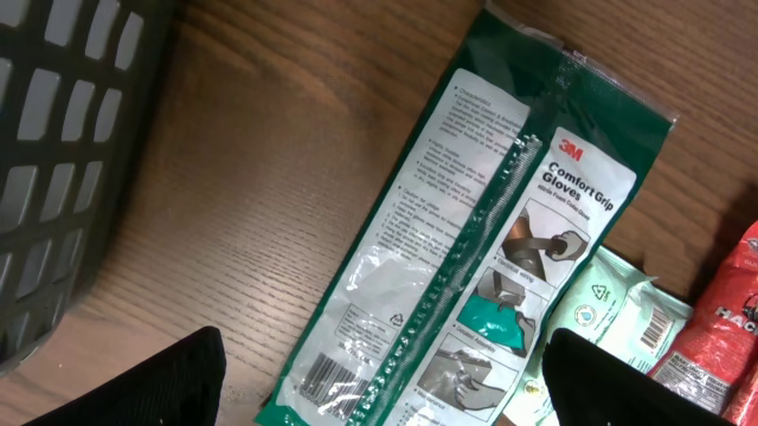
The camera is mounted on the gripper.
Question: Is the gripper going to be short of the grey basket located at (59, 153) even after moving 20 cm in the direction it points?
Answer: no

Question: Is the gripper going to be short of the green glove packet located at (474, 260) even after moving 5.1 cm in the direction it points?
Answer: yes

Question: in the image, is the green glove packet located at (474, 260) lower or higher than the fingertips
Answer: higher

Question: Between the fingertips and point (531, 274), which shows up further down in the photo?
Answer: the fingertips

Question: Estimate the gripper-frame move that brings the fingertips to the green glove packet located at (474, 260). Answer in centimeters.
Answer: 5.6 cm to the right, 5.5 cm down, 12.4 cm forward

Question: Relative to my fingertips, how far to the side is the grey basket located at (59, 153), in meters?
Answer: 0.139 m to the left

